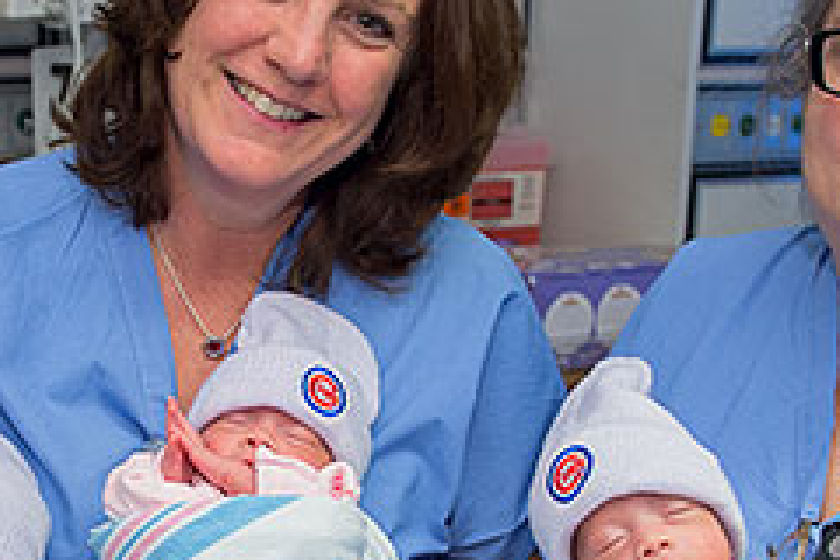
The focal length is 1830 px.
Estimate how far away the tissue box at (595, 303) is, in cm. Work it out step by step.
Edges: (521, 265), (667, 265)
True size ≈ 27.3 cm
Size in pixels = 667 − 521 = 146 px
Depth = focal length × true size / size in pixels = 1830 × 27.3 / 146 = 342.2 cm
